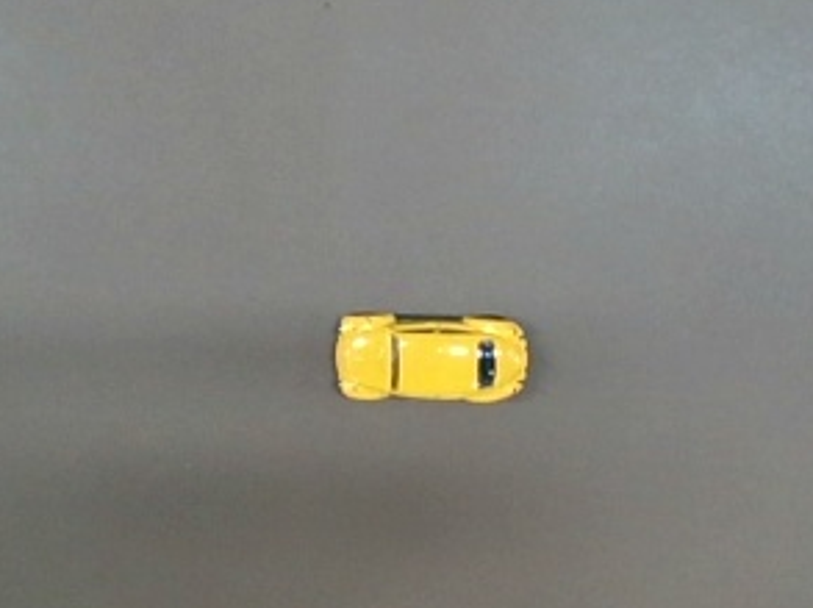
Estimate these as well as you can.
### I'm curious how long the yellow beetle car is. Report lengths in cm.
10.2 cm.

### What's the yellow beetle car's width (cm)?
4.3 cm.

